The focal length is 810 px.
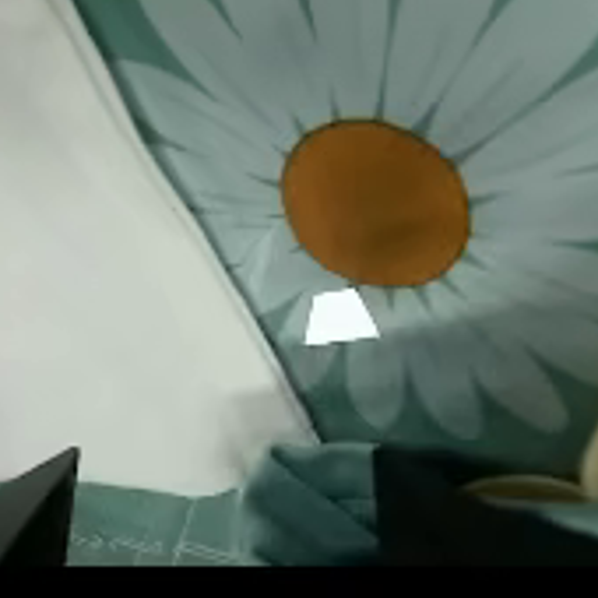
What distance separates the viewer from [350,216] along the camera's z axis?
165mm

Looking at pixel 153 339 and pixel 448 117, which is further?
pixel 153 339

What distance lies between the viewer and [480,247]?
158 millimetres

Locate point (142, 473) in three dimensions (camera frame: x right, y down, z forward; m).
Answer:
(-0.049, 0.055, 0.250)

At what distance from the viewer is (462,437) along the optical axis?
192mm

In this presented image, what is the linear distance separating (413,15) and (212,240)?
69 millimetres

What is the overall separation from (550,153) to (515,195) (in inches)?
0.40

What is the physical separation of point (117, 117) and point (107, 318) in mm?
62

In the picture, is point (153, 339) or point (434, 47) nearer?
point (434, 47)

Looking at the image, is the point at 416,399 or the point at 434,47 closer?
the point at 434,47

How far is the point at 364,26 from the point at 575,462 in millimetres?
105

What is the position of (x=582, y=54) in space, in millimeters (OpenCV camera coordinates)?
(43, -37, 129)

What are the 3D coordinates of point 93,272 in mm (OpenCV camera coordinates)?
(-53, -7, 205)

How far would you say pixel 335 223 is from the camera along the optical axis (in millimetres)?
167

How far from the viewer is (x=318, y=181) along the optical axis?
0.163 m

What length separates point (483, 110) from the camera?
0.141m

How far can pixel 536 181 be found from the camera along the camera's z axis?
14.5 centimetres

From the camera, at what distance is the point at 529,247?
0.154 metres

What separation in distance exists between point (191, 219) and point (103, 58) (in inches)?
1.56

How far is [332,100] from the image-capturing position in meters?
0.151
